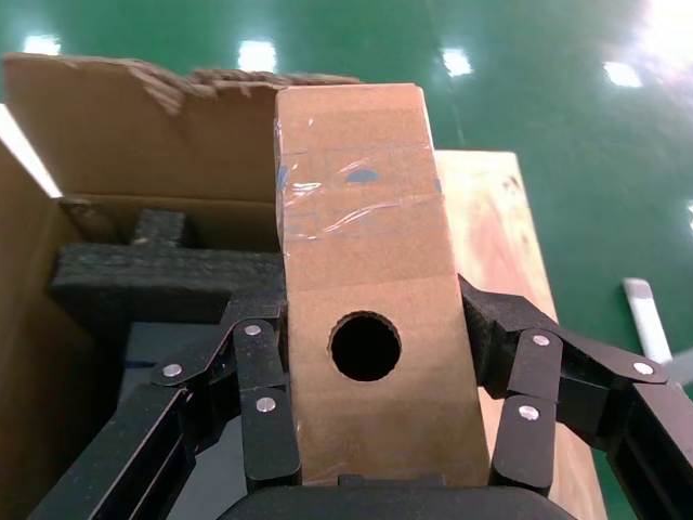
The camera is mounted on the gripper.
Do you see a small brown box anywhere? Yes or no? -> yes
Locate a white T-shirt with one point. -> This image doesn't seem to have a white T-shirt in it.
